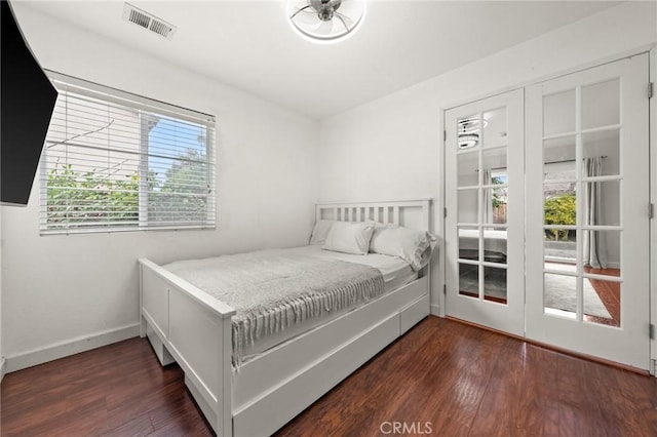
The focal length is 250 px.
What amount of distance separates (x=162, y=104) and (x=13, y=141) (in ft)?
5.68

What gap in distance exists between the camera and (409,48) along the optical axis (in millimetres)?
2100

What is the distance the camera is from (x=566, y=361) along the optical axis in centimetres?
174

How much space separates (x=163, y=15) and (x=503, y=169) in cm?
286

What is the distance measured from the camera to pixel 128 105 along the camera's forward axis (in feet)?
6.79

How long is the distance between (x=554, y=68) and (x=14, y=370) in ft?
14.1

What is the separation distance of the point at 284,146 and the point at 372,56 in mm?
1477

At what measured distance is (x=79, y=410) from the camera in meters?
1.30

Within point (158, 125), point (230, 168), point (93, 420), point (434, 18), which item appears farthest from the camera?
point (230, 168)

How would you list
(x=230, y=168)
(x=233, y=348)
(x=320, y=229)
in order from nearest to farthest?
(x=233, y=348) → (x=230, y=168) → (x=320, y=229)

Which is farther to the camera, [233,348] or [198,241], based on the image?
[198,241]

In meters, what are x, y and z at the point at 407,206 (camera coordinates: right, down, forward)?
(0.85, -0.13, 2.75)

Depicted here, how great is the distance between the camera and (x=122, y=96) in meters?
2.03

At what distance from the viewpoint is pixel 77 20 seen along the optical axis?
1784mm

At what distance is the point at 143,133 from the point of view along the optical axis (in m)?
2.16

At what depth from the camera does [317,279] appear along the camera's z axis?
62.1 inches

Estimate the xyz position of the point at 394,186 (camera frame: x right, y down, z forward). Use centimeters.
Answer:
(75, -37, 287)

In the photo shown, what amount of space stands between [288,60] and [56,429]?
9.11 feet

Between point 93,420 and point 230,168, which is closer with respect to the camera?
point 93,420

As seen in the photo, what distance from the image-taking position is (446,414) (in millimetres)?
1275

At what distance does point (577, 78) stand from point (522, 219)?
1.08 meters

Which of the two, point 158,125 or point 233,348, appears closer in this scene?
point 233,348

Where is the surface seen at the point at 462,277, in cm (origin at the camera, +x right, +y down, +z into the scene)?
(128, 57, 242)
